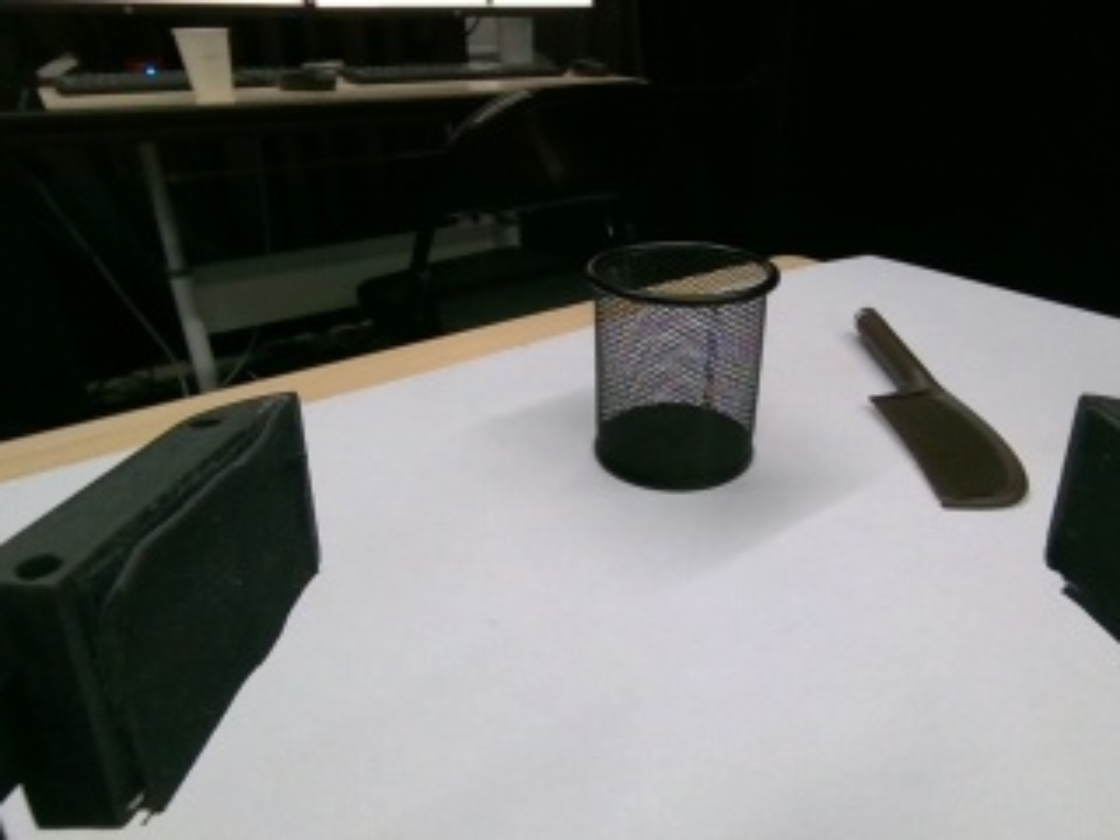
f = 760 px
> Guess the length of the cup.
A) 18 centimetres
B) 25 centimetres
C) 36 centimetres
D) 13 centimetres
D
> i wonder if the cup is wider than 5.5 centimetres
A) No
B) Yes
B
